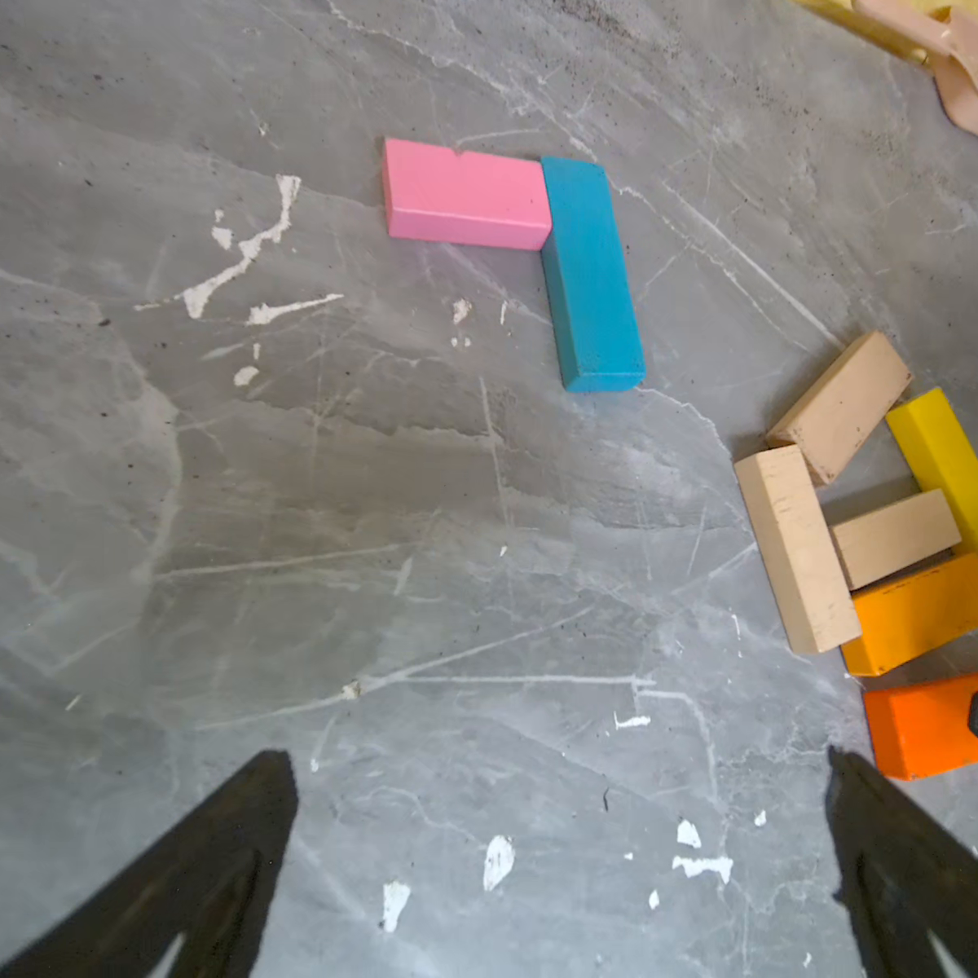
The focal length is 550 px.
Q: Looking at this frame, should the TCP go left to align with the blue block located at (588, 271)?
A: No.
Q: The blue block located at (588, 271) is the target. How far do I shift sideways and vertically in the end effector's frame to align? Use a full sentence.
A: Aligning the claw with the blue block located at (588, 271) in the gripper's own frame takes 1.5 cm to the right and 5.8 cm up.
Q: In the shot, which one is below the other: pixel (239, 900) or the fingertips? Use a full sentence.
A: In the shot, pixel (239, 900) is below the fingertips.
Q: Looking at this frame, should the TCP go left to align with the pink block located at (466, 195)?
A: Yes.
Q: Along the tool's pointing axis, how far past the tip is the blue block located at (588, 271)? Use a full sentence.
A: The along-axis distance from the fingertips to the blue block located at (588, 271) works out to 15.8 cm.
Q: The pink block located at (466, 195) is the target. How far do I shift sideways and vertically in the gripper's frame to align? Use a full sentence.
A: To center the pink block located at (466, 195) on the tool axis, the gripper moves 3.0 cm to the left and 8.3 cm up.
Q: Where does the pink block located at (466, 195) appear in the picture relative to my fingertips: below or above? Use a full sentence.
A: The pink block located at (466, 195) appears above the fingertips in the picture.
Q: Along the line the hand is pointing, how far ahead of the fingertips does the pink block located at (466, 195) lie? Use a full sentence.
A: The along-axis distance from the fingertips to the pink block located at (466, 195) works out to 15.8 cm.
